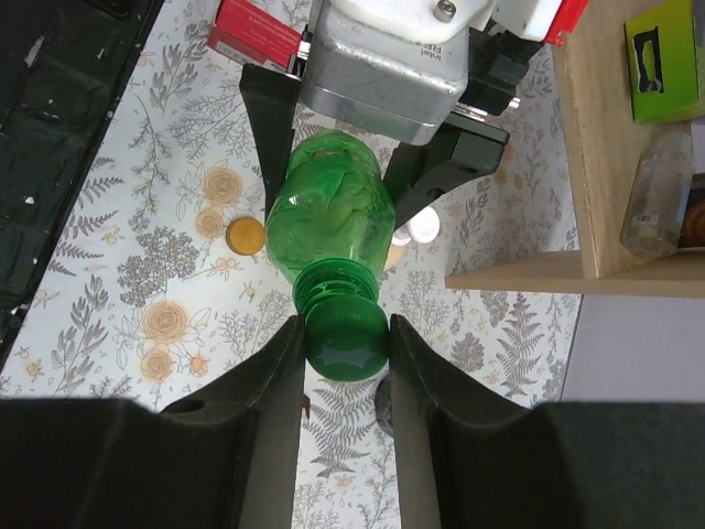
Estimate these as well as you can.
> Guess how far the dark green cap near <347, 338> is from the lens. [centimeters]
13.3
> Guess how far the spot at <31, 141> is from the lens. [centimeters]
37.1
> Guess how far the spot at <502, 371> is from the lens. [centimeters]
62.7
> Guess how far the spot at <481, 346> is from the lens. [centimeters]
60.8
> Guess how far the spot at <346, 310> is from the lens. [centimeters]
13.6
